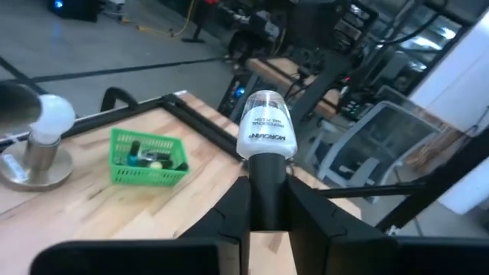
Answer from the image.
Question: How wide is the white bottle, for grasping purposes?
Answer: 1.0 in

